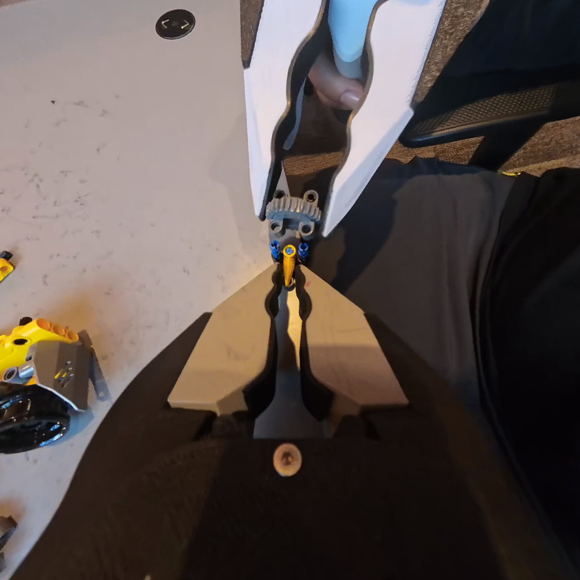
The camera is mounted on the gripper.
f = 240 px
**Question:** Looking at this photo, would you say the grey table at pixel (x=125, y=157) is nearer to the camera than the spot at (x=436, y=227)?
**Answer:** Yes.

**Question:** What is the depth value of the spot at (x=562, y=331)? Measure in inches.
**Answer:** 6.3 inches, roughly.

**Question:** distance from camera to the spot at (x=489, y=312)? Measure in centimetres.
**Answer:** About 20.7 centimetres.

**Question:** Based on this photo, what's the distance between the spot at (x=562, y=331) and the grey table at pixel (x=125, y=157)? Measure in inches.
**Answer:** 12.9 inches

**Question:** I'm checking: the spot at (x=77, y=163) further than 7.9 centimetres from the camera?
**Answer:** Yes.

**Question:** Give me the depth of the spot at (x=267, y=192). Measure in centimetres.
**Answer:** Its depth is about 12.0 centimetres.

